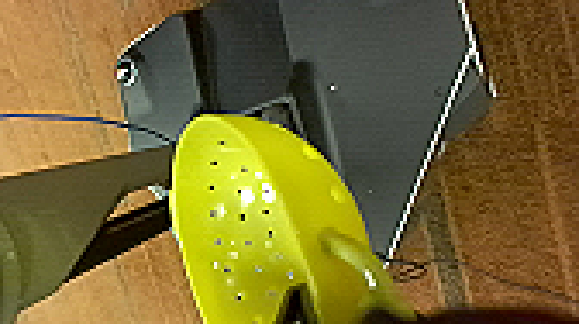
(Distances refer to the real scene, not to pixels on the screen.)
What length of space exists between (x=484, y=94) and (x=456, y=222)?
369mm

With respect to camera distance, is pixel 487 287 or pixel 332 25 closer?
pixel 332 25

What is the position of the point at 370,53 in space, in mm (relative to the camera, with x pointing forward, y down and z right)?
(414, -145, 109)

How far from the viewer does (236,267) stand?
0.200 metres

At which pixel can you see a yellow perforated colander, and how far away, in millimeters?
(249, 232), 201 millimeters

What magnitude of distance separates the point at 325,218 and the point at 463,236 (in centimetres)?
66.2

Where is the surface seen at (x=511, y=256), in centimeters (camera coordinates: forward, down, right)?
(64.1, 19.6, 46.0)

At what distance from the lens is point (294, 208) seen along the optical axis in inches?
5.09

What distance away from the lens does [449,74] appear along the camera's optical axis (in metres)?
0.370

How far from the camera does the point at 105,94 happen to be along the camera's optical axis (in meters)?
1.124

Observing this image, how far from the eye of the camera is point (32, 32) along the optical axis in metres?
1.243

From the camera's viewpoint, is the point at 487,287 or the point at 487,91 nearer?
the point at 487,91

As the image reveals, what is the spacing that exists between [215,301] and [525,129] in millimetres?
647

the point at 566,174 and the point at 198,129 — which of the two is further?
the point at 566,174

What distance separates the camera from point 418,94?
38.9 cm

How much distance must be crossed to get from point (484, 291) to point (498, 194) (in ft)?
0.726

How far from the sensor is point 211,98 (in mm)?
580

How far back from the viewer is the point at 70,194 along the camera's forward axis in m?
0.196
